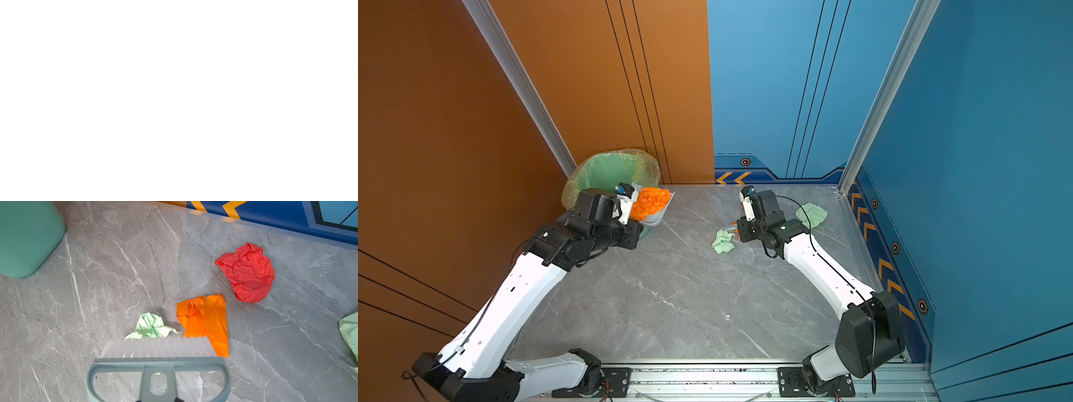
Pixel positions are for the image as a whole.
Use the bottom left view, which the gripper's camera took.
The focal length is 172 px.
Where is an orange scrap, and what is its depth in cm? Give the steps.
Pixel: (206, 319)
Opposite edges: (185, 328), (227, 325)
Apparent size = √((227 − 185)² + (328 − 325)²) = 42 px
Physical size ≈ 7.6 cm
Distance = focal length × physical size ÷ apparent size = 172 × 7.6 ÷ 42 = 31.1 cm
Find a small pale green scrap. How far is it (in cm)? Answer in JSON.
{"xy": [150, 328], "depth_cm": 30.8}
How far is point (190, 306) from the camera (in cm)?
31.5
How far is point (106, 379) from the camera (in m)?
0.295
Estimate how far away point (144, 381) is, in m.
0.101
